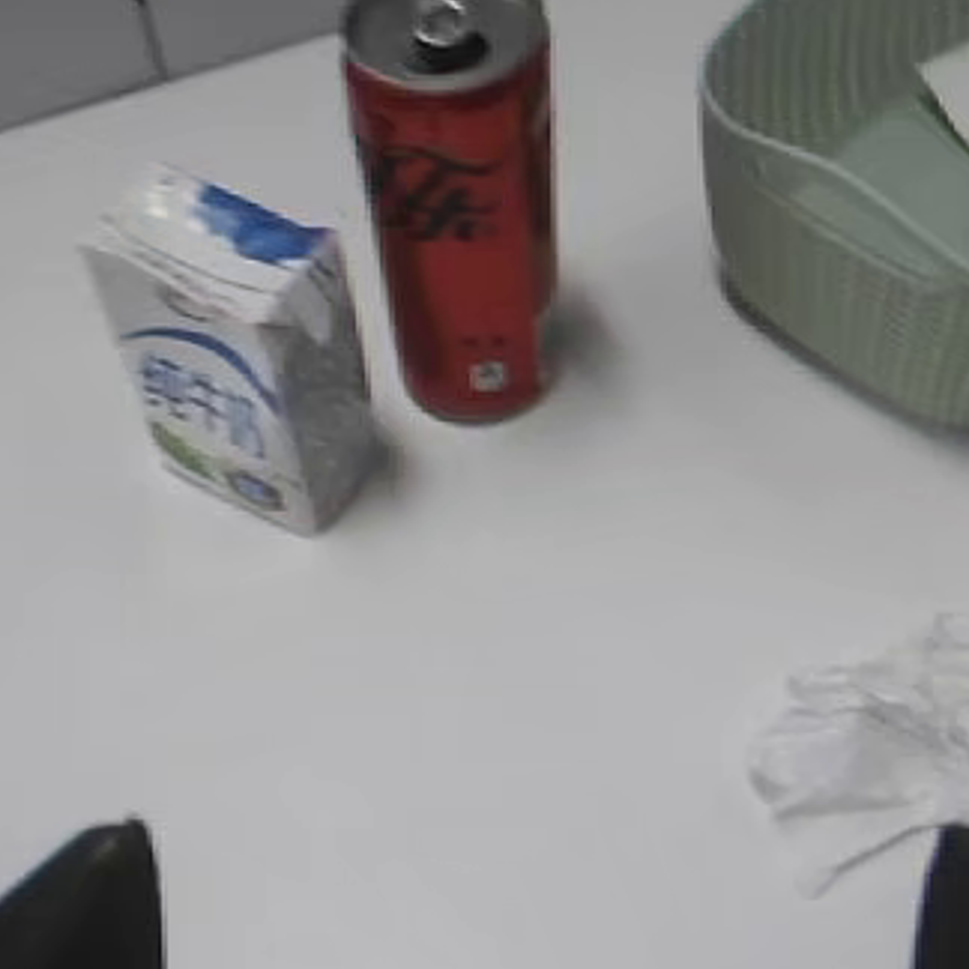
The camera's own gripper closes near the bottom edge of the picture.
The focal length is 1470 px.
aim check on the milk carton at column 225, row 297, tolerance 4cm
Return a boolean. False
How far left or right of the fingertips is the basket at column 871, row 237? Right: 9.6cm
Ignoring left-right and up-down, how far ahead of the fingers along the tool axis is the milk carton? Approximately 26.3cm
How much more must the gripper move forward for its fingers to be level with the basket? Approximately 30.3cm
